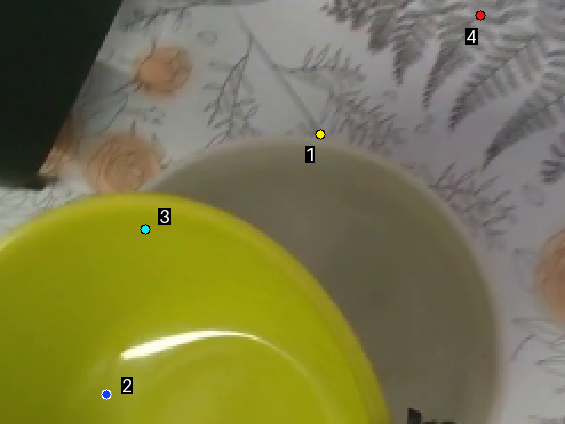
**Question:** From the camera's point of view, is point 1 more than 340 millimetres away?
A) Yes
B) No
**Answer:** B

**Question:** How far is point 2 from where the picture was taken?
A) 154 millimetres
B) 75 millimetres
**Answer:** A

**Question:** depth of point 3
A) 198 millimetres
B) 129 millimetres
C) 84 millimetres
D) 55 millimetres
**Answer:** B

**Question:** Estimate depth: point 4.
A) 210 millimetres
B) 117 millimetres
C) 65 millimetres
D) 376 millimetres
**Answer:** A

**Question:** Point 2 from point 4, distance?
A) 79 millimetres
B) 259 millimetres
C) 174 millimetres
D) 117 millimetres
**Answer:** C

